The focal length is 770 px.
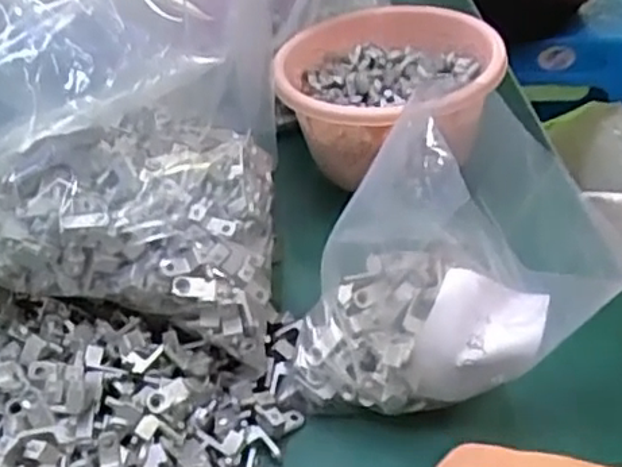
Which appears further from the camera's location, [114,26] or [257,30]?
[257,30]

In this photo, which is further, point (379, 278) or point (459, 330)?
point (379, 278)

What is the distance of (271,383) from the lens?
0.402 m

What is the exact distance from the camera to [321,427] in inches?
15.21

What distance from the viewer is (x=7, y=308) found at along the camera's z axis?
1.371 feet

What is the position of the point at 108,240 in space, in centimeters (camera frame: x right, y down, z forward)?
(-9.6, 0.4, 36.6)

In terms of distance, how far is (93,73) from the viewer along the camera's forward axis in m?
0.448

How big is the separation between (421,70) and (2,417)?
340mm

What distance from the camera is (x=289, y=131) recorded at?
1.945 feet

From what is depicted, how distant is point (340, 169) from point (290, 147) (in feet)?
0.305

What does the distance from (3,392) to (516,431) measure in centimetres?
24.2

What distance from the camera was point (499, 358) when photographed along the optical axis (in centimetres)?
33.5

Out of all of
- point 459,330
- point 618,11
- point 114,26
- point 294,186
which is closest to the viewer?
point 459,330

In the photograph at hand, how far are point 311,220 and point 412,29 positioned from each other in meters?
0.154

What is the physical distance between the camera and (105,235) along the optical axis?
14.38 inches

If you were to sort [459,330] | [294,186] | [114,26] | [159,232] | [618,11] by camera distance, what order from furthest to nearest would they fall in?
[618,11], [294,186], [114,26], [159,232], [459,330]

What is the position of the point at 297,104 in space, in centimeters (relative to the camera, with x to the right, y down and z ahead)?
(-0.8, -7.9, 47.5)

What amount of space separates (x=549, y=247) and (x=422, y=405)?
9.6cm

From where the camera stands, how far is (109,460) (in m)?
0.335

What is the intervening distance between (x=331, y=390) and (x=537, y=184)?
0.466ft

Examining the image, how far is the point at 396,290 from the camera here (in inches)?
15.88

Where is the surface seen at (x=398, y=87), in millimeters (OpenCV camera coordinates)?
(58, -97, 507)

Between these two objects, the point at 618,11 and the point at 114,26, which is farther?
the point at 618,11
